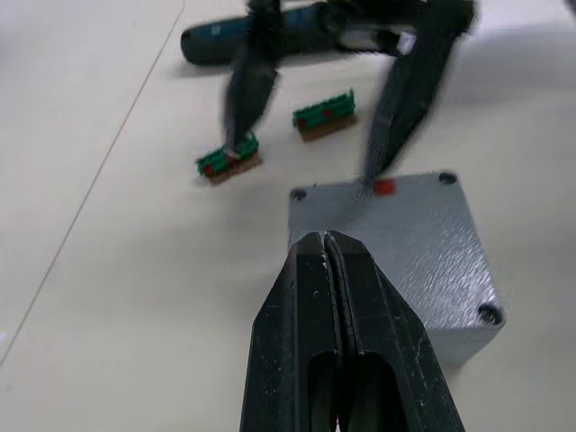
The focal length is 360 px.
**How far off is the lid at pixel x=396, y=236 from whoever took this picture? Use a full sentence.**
From the viewpoint of this photo, the lid at pixel x=396, y=236 is 14.1 cm away.

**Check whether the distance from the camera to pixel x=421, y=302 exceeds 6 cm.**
Yes

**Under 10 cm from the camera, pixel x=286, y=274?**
Yes

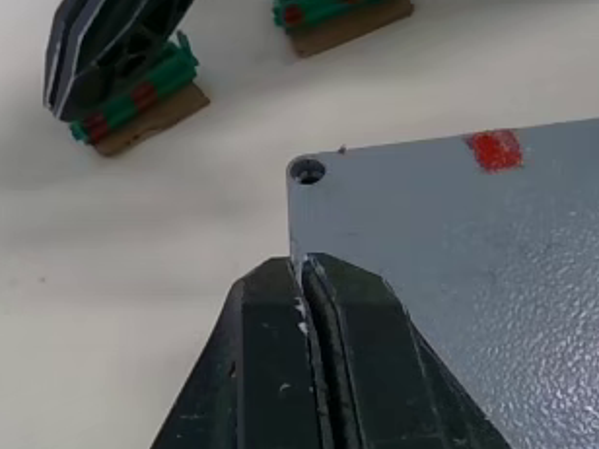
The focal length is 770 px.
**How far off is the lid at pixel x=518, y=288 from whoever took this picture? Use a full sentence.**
From the viewpoint of this photo, the lid at pixel x=518, y=288 is 13.7 cm away.

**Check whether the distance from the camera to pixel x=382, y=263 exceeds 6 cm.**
Yes

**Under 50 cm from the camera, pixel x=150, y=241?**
Yes

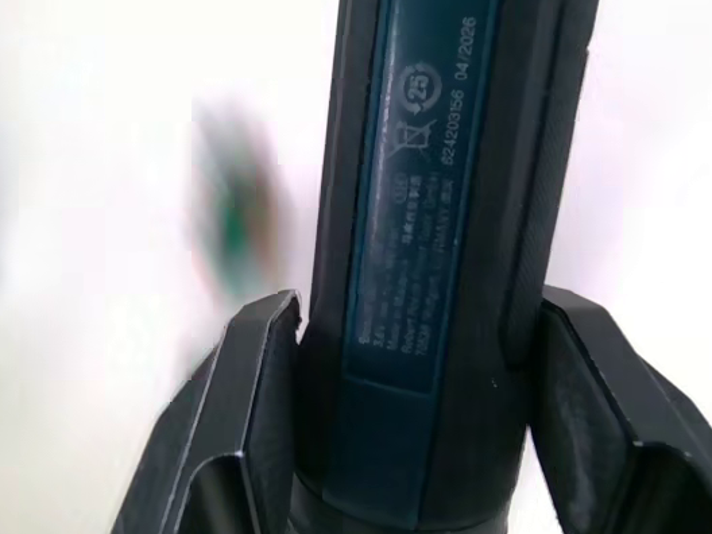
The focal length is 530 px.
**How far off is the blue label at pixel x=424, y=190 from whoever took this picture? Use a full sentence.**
From the viewpoint of this photo, the blue label at pixel x=424, y=190 is 6.8 cm away.

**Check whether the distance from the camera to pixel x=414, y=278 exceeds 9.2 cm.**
No

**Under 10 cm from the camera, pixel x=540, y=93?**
Yes

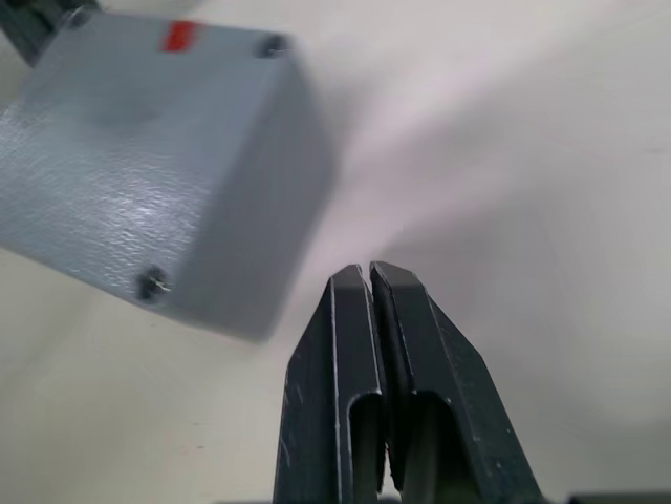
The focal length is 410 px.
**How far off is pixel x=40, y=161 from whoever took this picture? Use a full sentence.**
From the viewpoint of this photo, pixel x=40, y=161 is 10.5 cm away.

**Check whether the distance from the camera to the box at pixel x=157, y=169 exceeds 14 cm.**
No

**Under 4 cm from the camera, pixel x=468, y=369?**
No

